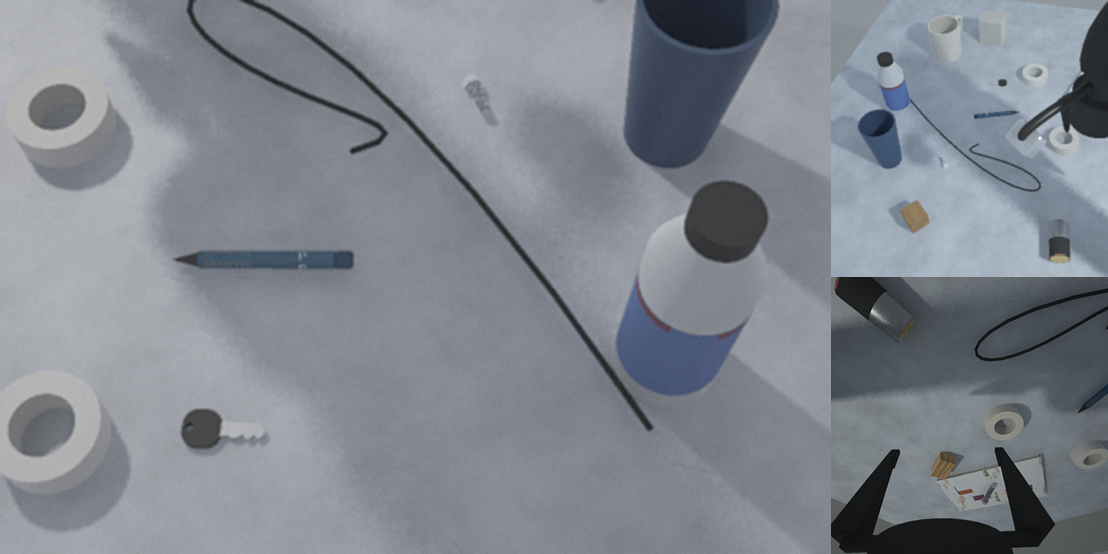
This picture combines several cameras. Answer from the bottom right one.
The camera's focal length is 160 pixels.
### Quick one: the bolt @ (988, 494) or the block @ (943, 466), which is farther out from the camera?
bolt

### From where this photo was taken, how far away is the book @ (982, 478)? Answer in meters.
0.339

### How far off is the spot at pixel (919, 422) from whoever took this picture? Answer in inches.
10.1

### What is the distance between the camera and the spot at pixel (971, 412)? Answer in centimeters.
25.3

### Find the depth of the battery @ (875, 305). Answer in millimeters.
139

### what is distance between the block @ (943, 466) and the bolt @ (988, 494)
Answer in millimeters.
133

